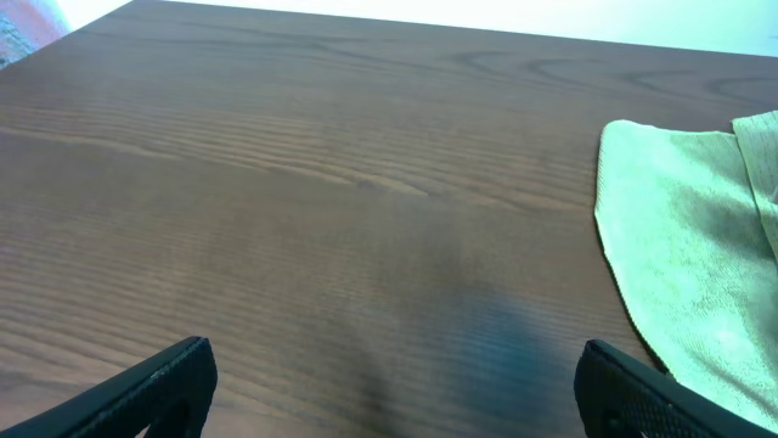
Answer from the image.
**Robot self-check: advance 50 centimetres in gripper direction; still short of the cloth at (x=685, y=208)?**
No.

**How far should the hand move laterally to line up with the cloth at (x=685, y=208)?**
23 centimetres to the right.

